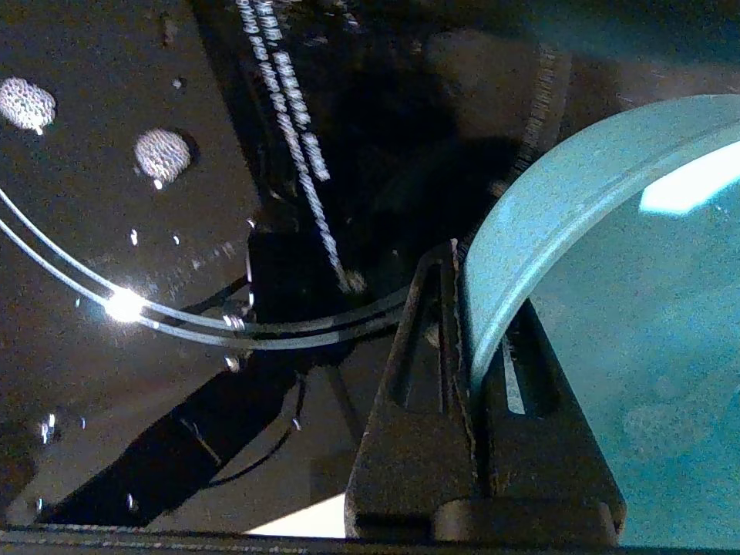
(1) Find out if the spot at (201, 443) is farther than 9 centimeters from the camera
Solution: Yep.
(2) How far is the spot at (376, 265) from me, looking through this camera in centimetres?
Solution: 20.4 centimeters.
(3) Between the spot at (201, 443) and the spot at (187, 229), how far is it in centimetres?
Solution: 8.2 centimeters.
